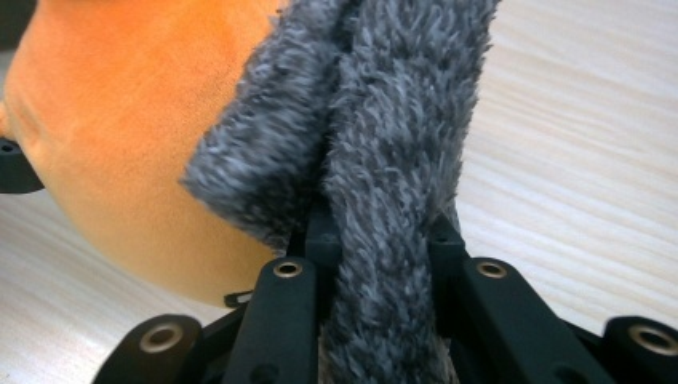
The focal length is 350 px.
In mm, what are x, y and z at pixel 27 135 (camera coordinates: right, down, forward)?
(-81, -15, 90)

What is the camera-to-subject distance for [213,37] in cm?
8.6

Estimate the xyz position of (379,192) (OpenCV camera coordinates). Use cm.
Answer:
(0.9, 0.0, 7.5)

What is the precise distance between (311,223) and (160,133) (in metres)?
0.04

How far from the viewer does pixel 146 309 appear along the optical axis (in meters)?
0.17

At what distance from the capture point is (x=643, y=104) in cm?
23.4

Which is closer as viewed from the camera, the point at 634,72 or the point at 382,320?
the point at 382,320

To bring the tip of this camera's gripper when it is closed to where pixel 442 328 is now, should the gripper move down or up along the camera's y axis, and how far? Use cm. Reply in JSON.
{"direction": "down", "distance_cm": 2.4}

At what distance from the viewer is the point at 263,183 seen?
81 mm

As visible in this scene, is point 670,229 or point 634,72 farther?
point 634,72

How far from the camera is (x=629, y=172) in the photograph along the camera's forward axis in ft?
0.69

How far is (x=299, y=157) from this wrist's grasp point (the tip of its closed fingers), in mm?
38

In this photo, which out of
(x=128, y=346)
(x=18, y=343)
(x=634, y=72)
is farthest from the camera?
(x=634, y=72)

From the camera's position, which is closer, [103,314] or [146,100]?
[146,100]

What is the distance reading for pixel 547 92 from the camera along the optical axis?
0.785ft

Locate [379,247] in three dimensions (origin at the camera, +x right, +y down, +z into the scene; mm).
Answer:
(9, 12, 73)

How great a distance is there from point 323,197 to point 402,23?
4.5cm

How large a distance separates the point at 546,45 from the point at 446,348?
0.27 meters

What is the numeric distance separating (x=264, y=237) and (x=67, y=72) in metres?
0.08

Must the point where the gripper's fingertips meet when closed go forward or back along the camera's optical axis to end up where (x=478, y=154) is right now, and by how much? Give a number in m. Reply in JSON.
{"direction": "forward", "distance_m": 0.104}

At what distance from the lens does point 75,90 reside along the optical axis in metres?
0.10

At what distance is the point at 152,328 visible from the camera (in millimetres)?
58

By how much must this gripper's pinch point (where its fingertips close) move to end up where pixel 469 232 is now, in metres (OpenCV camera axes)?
(0.064, 0.016, 0.081)

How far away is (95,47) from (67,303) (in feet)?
0.45

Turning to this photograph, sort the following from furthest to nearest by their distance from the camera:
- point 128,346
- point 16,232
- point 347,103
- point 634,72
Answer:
point 634,72 → point 16,232 → point 347,103 → point 128,346

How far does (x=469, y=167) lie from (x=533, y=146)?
1.81 inches

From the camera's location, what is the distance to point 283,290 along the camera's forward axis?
0.07 m
